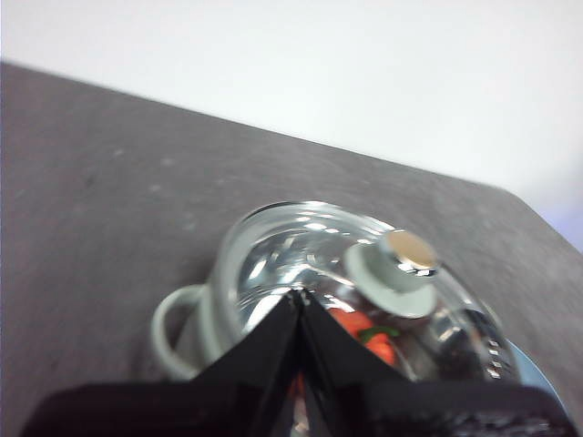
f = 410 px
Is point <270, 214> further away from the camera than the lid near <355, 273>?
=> Yep
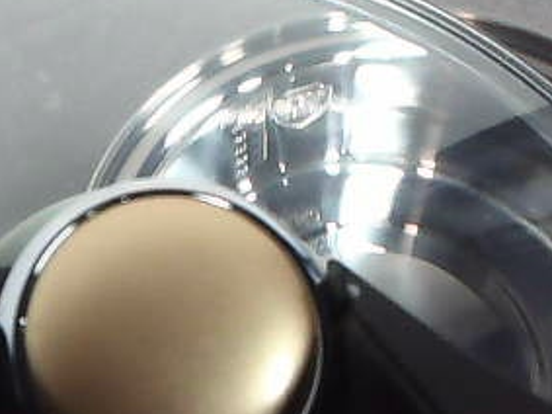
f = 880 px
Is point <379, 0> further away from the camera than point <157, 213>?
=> Yep
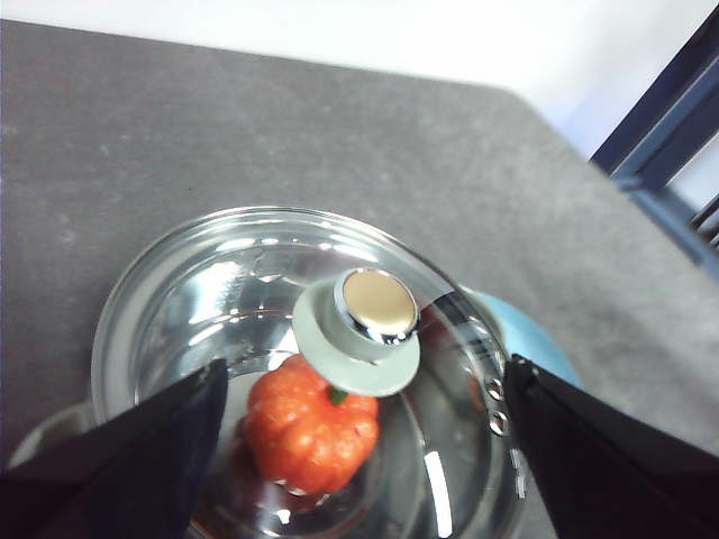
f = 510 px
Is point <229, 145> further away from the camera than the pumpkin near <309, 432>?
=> Yep
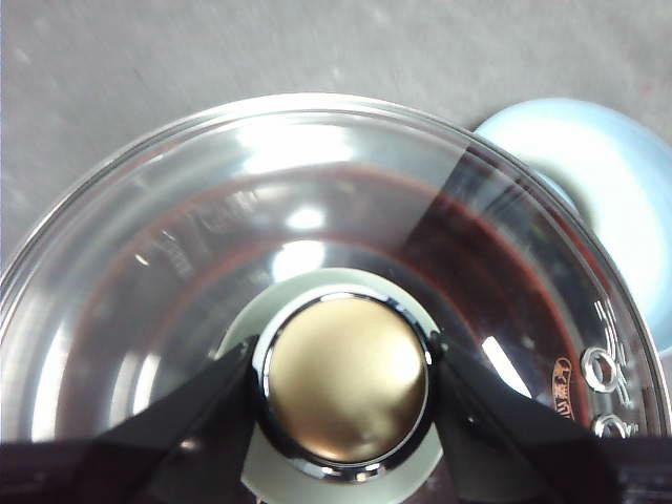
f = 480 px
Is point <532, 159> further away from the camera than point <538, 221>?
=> Yep
